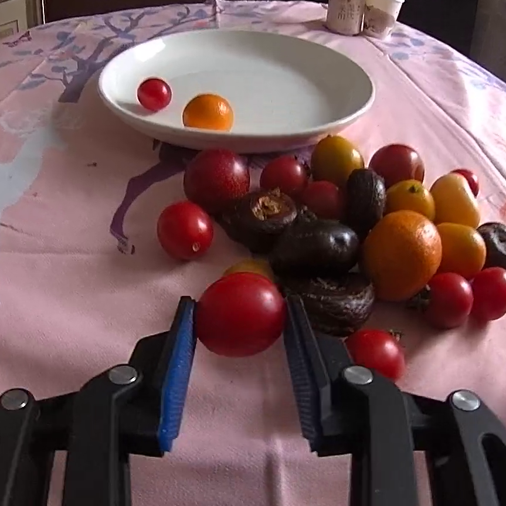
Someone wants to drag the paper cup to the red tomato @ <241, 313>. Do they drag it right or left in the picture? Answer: left
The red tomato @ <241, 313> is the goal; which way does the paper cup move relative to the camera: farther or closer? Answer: closer
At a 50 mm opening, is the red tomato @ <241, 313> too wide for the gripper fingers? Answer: no
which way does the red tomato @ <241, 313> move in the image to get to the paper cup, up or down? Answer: up
